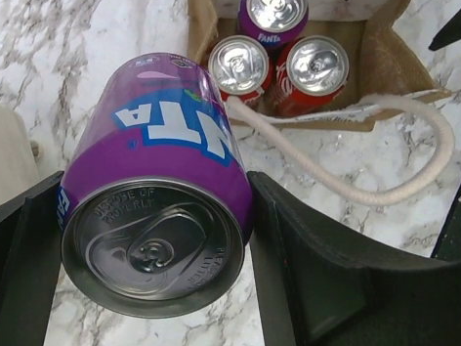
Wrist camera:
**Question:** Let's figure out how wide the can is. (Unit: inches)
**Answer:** 2.3 inches.

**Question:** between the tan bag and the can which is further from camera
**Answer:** The tan bag.

